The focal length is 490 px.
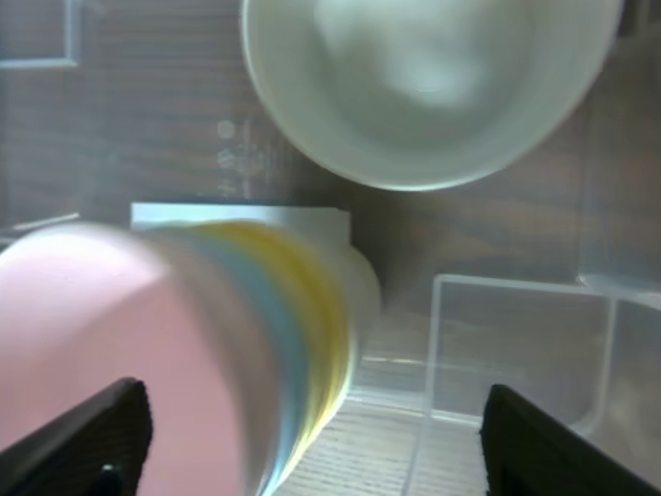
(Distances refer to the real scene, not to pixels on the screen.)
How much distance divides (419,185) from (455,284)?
0.083 meters

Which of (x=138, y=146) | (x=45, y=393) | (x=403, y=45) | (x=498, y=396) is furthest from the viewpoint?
(x=138, y=146)

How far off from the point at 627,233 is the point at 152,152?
0.237 metres

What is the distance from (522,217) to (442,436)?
0.370 feet

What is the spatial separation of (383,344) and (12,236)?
237 mm

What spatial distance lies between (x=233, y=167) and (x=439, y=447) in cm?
17.6

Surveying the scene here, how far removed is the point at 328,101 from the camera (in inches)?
8.05

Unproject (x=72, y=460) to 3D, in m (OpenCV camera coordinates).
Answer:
(-0.036, 0.030, 0.066)

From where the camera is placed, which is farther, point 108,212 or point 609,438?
point 108,212

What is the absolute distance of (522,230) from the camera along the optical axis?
0.224 metres

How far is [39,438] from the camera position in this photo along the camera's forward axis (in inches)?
2.60

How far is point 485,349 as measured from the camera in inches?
9.18

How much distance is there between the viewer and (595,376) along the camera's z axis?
0.732 feet

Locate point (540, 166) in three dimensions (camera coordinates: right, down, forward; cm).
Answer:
(9.3, -3.6, 22.0)

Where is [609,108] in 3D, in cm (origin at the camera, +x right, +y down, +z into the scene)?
(11.9, -6.0, 21.2)

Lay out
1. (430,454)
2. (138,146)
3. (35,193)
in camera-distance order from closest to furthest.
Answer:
(430,454) → (138,146) → (35,193)

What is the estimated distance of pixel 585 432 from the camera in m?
0.227

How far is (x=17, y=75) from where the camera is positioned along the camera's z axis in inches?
11.13

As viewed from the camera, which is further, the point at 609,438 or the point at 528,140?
the point at 609,438

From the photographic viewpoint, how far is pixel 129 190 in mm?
271

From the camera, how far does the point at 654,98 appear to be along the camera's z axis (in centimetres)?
20.8
